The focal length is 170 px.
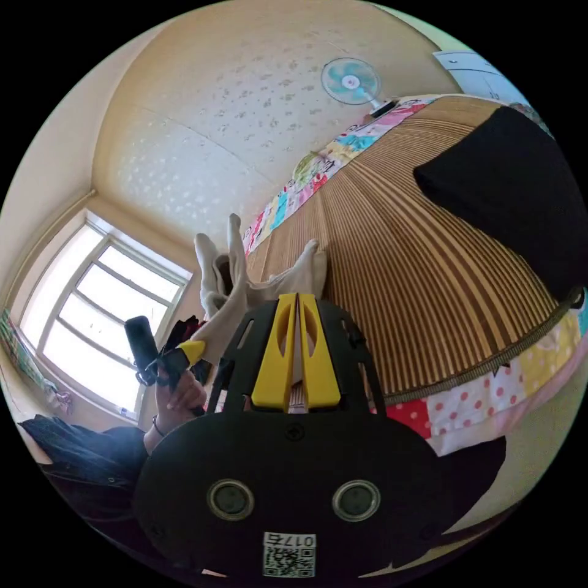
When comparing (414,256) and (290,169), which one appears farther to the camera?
(290,169)

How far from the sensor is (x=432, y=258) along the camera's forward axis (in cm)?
19.6

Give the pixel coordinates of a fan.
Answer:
(349, 82)

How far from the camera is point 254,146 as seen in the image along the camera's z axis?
1.04m

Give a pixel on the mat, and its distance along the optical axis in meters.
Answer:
(398, 275), 0.233 meters

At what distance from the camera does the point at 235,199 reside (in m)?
1.44

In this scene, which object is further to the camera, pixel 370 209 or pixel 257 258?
pixel 257 258

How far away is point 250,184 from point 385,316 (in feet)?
5.30

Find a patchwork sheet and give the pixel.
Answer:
(490,392)

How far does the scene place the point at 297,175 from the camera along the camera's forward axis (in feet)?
3.33

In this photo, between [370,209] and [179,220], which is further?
[179,220]

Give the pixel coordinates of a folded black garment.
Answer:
[514,184]

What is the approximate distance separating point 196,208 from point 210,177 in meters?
0.40

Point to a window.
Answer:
[104, 306]

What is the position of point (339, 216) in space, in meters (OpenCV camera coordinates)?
(0.130, -0.237, 0.451)

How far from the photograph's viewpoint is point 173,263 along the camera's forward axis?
1751 millimetres

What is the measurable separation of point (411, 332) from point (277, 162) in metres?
1.55

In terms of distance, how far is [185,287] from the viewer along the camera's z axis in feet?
5.79

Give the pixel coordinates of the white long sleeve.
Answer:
(221,296)

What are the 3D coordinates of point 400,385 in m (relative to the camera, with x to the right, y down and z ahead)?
(0.124, 0.100, 0.162)

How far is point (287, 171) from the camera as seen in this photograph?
1220 millimetres

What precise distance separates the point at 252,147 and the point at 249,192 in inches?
16.72

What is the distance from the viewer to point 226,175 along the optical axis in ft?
4.09
